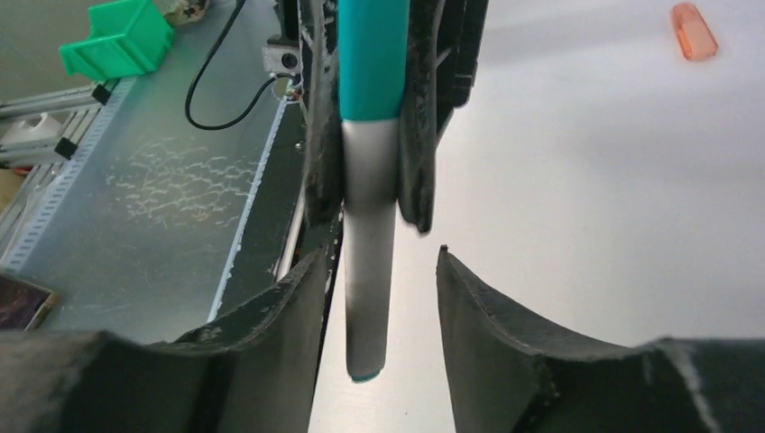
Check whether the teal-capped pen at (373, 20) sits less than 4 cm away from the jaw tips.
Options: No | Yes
No

